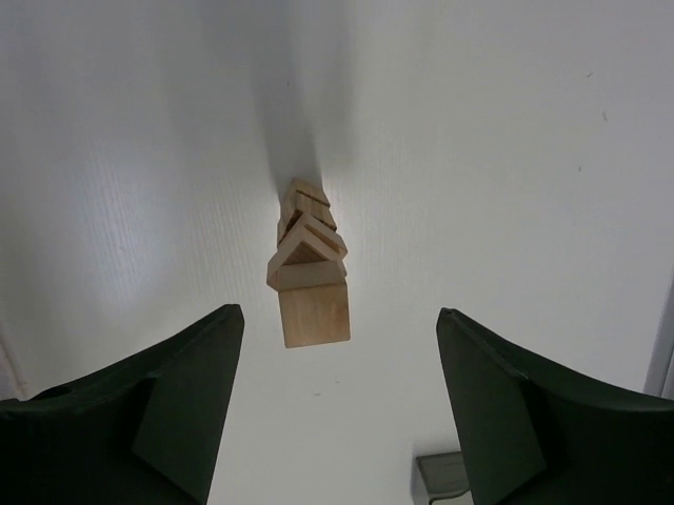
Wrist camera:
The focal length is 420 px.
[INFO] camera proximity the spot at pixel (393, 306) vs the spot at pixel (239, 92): The spot at pixel (239, 92).
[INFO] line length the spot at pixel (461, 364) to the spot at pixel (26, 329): 42 cm.
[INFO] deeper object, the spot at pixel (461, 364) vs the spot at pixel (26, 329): The spot at pixel (26, 329).
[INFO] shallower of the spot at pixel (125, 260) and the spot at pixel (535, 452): The spot at pixel (535, 452).
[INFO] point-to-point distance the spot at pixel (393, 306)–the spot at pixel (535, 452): 35 cm.
